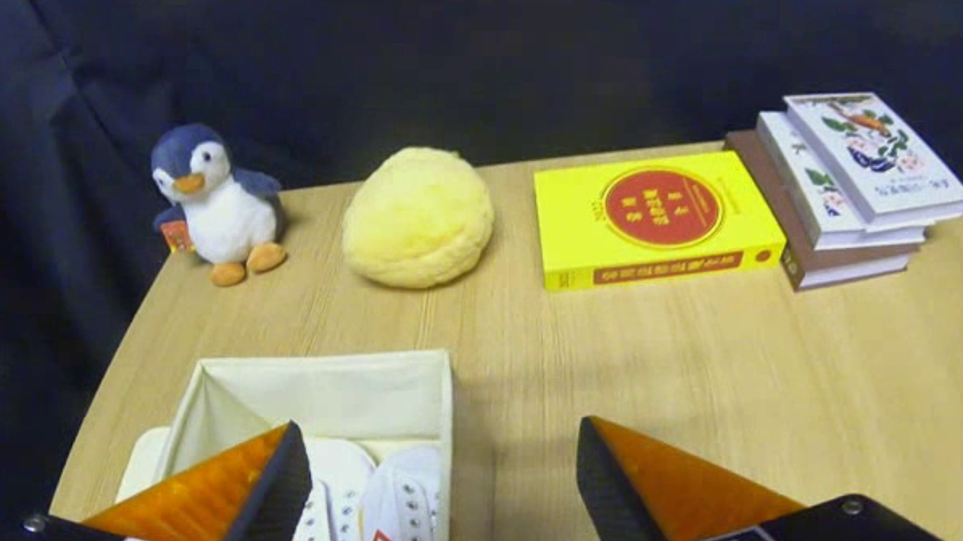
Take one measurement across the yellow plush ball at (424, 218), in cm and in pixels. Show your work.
True size ≈ 16.1 cm
Edge pixels: (342, 218), (495, 218)
Size in the image = 495 − 342 = 153 px
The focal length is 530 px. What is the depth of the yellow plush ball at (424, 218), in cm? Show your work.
Depth = focal length × true size ÷ size in the image = 530 × 16.1 ÷ 153 = 55.8 cm
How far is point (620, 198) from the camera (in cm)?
57.4
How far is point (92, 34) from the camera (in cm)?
76.4
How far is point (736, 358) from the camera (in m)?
0.419
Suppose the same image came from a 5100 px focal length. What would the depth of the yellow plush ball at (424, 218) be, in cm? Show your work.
Depth = focal length × true size ÷ size in the image = 5100 × 16.1 ÷ 153 = 536.7 cm
